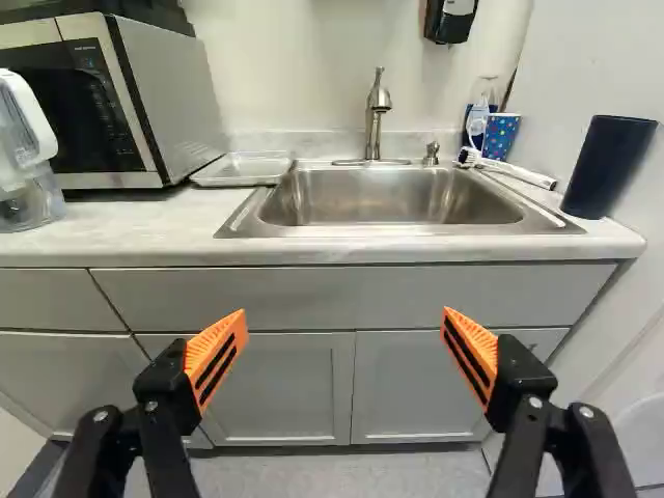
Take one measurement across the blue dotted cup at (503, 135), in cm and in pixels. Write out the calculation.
Physical size ~ 8.1 cm
Opposite edges: (486, 132), (514, 138)
Apparent size = sqrt((514 - 486)**2 + (138 - 132)**2) = 29 px
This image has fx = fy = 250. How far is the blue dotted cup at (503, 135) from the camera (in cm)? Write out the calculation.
Depth = focal length * physical size / apparent size = 250 * 8.1 / 29 = 69.8 cm
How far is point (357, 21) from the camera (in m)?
0.695
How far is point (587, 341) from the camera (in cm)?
49.2
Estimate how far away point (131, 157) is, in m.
0.492
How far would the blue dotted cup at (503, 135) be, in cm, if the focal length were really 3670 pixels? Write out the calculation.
Depth = focal length * physical size / apparent size = 3670 * 8.1 / 29 = 1025.1 cm
